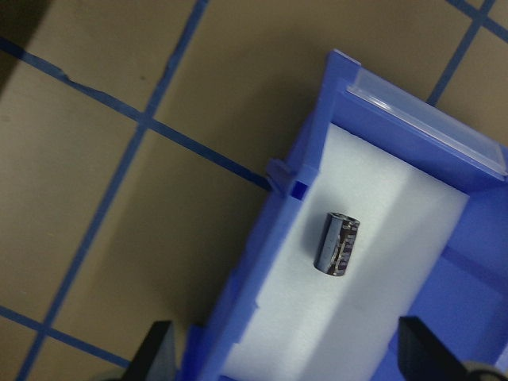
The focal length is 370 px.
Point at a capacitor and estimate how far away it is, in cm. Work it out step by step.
Position in the image: (337, 244)
Edge pixels: (328, 273), (345, 215)
Size in the image = √((345 - 328)² + (273 - 215)²) = 60 px
Real size ≈ 5.8 cm
Distance = focal length × real size / size in the image = 370 × 5.8 / 60 = 35.8 cm
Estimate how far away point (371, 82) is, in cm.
30.7
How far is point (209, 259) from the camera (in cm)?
35.5
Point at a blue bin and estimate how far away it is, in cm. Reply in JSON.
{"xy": [262, 263], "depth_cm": 24.6}
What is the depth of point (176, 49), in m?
0.317
